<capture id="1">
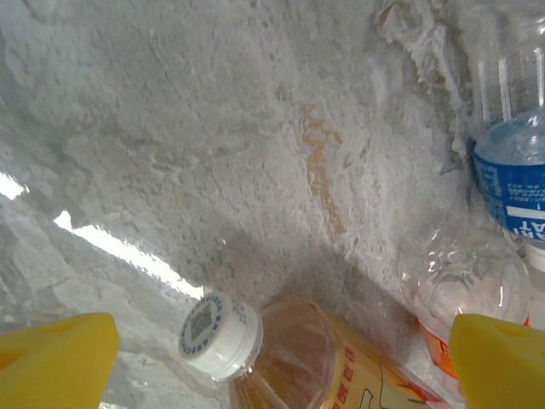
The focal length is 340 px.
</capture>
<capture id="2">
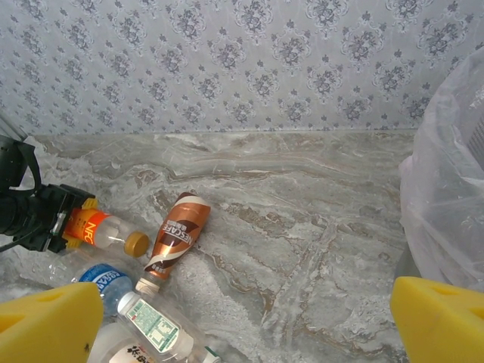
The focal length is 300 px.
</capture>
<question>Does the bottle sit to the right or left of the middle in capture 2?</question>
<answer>left</answer>
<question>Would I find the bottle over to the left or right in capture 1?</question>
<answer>right</answer>
